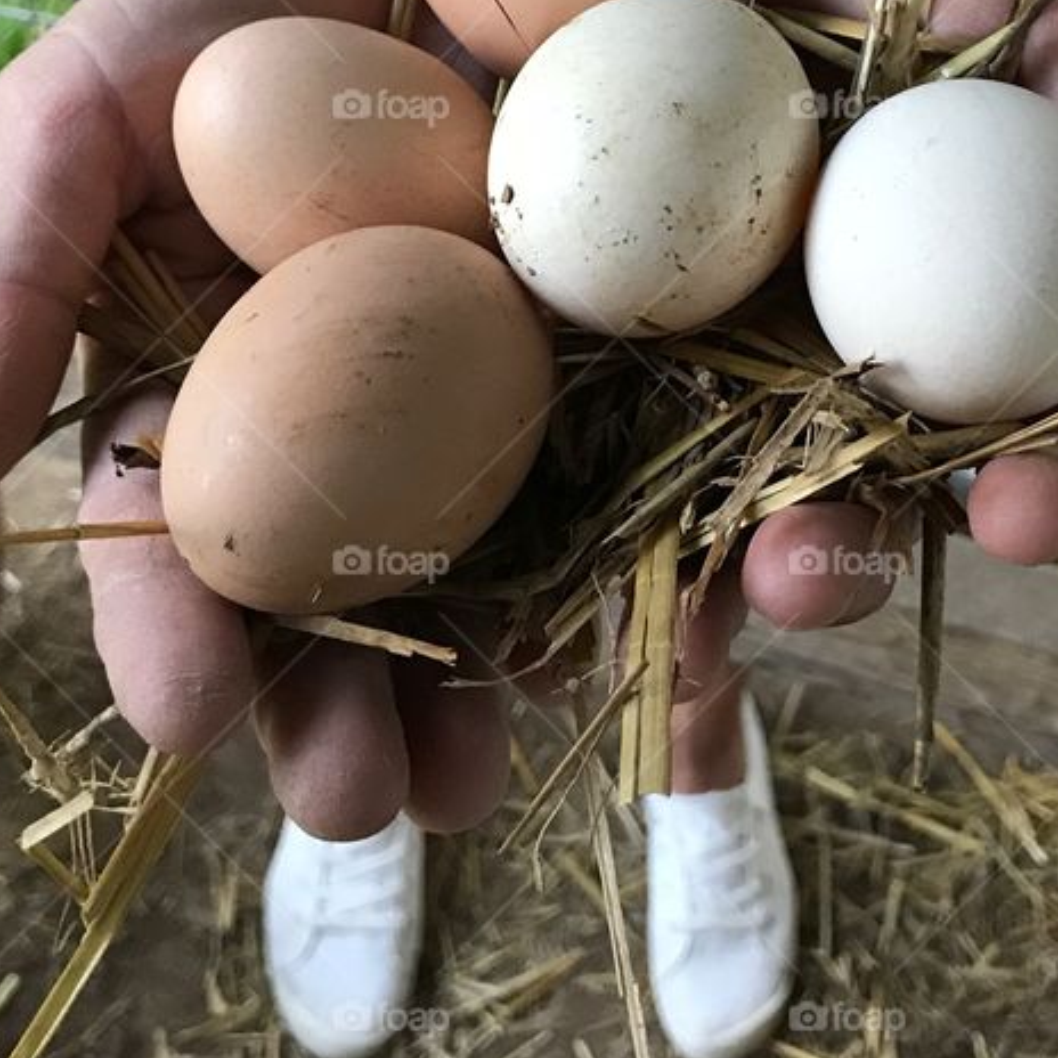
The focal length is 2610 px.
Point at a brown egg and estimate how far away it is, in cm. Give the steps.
Pixel: (354, 420)
Edge pixels: (199, 575), (509, 274)
Size in pixels = sqrt((509 - 199)^2 + (575 - 274)^2) = 432 px
Actual size: about 5.6 cm
Distance = focal length * actual size / size in pixels = 2610 * 5.6 / 432 = 33.8 cm
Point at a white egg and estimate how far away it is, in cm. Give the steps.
Pixel: (972, 249)
Edge pixels: (894, 99), (1050, 404)
Size in pixels = sqrt((1050 - 894)^2 + (404 - 99)^2) = 343 px
Actual size: about 4.5 cm
Distance = focal length * actual size / size in pixels = 2610 * 4.5 / 343 = 34.2 cm
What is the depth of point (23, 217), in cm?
34.7
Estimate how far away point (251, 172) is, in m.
0.354
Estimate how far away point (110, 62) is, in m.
0.368
